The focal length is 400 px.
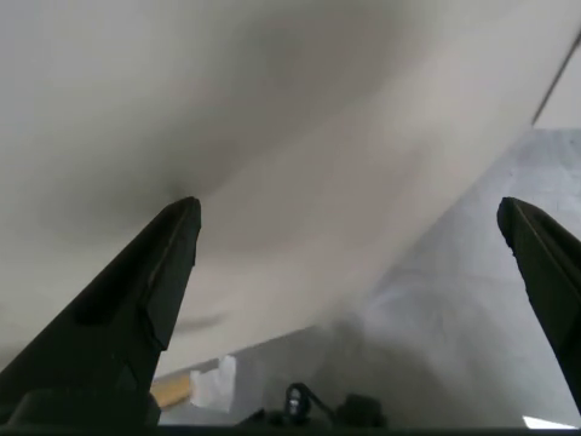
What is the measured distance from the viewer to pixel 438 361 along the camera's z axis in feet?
2.265

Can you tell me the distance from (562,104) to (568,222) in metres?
0.289

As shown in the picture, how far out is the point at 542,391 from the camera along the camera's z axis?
624 millimetres

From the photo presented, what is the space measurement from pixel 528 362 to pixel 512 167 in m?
0.339

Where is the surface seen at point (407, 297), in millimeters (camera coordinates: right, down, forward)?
(219, 148, 729)

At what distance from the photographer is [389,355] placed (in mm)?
724

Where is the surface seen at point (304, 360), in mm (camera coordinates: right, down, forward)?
(28, 282, 787)

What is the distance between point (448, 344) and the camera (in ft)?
2.258

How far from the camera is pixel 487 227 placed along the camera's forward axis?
2.262ft

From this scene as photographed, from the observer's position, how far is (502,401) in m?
0.644

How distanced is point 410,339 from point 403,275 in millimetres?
118

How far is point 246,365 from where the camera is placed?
83.4cm

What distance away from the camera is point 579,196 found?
0.637 metres

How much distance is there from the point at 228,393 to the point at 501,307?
0.557 m

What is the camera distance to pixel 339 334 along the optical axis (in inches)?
30.23

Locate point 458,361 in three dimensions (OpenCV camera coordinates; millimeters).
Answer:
(296, 253, 678)

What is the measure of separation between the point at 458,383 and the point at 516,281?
20.5 cm
